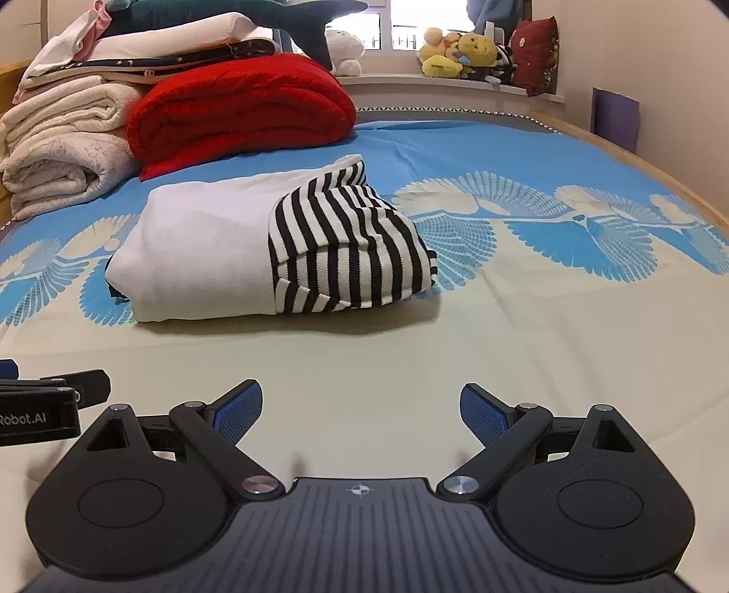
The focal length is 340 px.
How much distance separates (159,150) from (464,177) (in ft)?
2.395

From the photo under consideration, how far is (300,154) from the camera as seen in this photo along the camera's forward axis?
0.720m

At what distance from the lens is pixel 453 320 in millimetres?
290

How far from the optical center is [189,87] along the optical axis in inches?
23.20

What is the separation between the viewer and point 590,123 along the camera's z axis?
101.4cm

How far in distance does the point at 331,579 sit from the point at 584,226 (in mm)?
540

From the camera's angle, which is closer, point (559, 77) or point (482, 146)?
point (482, 146)

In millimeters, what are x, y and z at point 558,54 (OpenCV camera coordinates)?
(847, -1081, 986)

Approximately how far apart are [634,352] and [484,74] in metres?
1.431

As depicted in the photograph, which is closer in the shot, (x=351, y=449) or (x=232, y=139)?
(x=351, y=449)

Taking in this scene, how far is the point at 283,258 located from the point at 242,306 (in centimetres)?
5.7

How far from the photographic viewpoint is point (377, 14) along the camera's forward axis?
4.997ft

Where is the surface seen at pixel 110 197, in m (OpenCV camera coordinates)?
(-0.636, -0.273, 0.657)

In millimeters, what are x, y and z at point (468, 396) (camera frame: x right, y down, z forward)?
(41, 35, 125)

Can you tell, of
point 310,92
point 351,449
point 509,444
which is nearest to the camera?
point 509,444

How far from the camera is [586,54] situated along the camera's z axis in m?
0.876

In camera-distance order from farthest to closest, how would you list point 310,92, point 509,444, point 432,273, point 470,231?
point 310,92, point 470,231, point 432,273, point 509,444

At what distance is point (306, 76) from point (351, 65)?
1.894 ft

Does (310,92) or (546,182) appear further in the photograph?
(310,92)

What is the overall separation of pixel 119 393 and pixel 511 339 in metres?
0.342

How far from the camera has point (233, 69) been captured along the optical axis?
614 mm

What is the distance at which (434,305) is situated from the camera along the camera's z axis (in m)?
0.305

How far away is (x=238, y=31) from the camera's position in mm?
631
